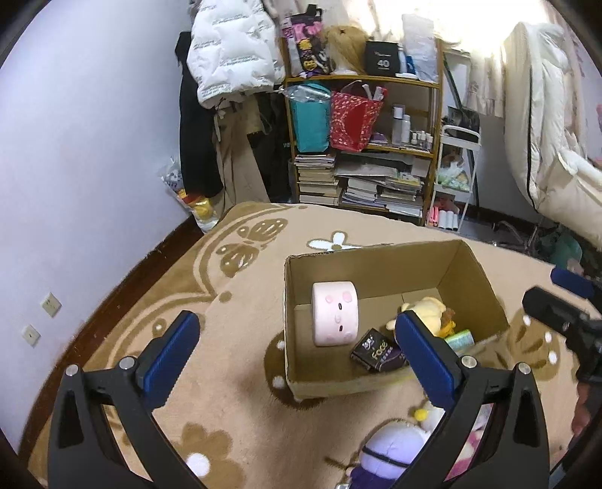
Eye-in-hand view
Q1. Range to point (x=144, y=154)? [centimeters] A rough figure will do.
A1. approximately 90 centimeters

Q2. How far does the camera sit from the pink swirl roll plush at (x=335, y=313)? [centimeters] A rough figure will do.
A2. approximately 25 centimeters

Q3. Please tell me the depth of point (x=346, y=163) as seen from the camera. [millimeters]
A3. approximately 1091 millimeters

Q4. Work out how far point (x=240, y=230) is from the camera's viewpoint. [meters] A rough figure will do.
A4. approximately 0.54 meters

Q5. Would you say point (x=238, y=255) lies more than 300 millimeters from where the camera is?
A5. yes

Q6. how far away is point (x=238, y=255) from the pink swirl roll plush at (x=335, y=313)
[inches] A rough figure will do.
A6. approximately 11 inches

